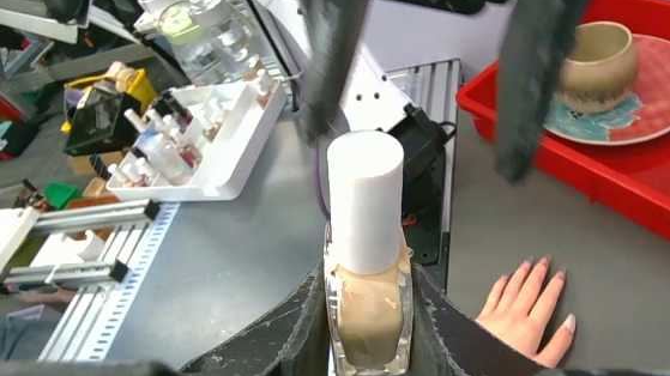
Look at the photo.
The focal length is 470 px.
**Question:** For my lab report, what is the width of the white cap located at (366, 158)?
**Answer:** 1.5 centimeters.

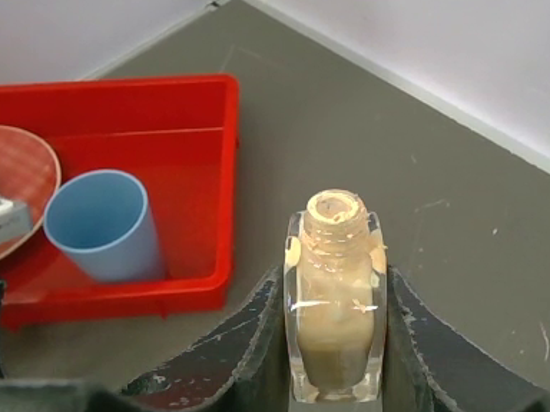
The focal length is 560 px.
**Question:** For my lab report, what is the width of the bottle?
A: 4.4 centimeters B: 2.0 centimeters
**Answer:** B

